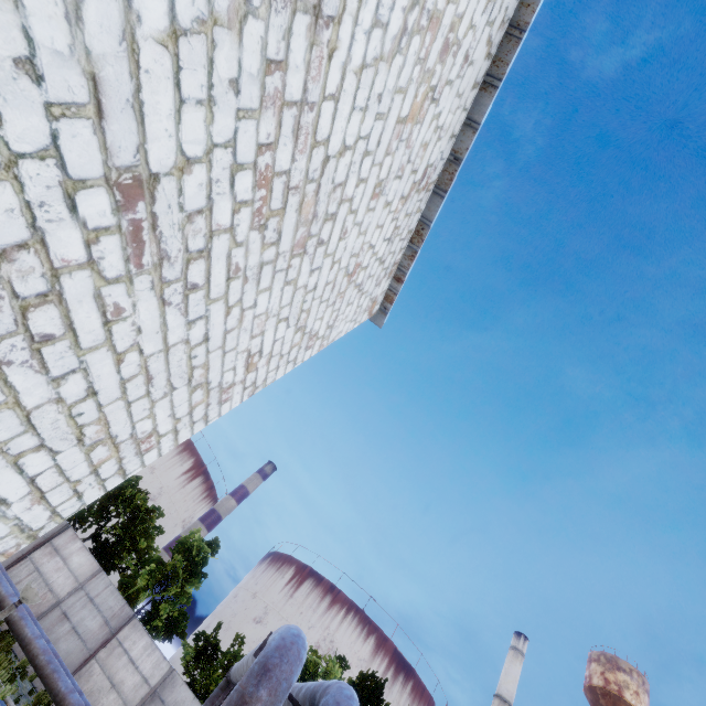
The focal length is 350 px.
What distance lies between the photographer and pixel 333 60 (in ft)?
10.5

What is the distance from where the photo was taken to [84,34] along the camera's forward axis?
6.15 feet

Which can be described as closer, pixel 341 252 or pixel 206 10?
pixel 206 10

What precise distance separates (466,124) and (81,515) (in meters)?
27.2

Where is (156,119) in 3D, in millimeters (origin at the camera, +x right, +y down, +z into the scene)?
(-1334, -1580, 2391)

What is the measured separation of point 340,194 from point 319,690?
283 inches

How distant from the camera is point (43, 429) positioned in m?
3.28

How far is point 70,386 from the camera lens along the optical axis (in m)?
3.21

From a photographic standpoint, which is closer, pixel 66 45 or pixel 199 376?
pixel 66 45

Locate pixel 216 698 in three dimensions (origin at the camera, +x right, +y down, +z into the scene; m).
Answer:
(-4.75, 12.06, 12.31)

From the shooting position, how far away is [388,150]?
4.82 m

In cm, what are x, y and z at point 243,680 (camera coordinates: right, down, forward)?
(-137, 409, 441)

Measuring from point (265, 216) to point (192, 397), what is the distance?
269 centimetres

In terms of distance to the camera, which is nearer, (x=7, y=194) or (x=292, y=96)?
(x=7, y=194)

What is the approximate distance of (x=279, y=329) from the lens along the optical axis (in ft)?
18.4

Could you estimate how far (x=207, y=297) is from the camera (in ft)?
12.7

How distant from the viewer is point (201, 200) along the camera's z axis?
305 cm

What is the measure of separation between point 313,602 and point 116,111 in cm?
8872

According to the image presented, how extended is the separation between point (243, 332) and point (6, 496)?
289cm

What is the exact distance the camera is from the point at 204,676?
62.6ft

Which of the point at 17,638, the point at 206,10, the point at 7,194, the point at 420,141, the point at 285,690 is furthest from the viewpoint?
the point at 17,638

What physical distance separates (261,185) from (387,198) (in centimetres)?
276

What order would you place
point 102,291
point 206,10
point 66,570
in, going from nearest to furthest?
point 206,10, point 102,291, point 66,570
